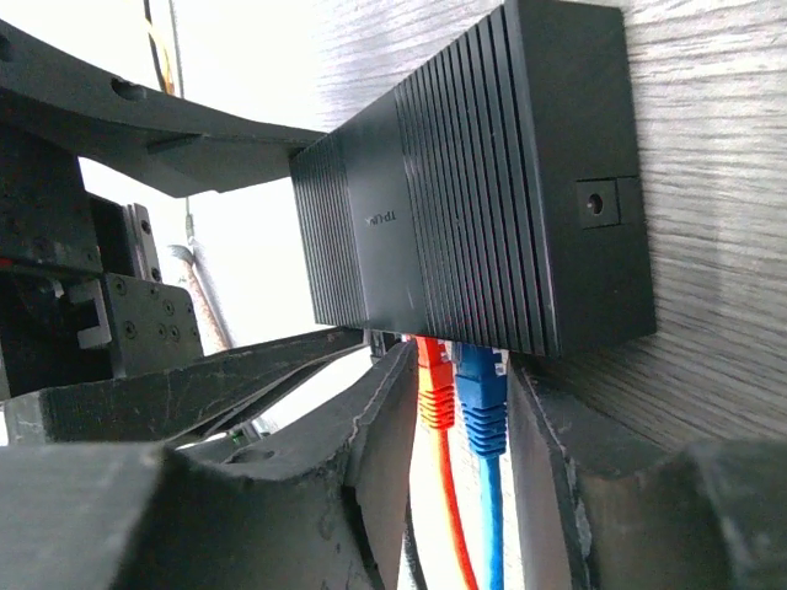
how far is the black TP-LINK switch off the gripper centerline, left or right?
right by 0.004 m

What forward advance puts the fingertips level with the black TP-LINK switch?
0.007 m

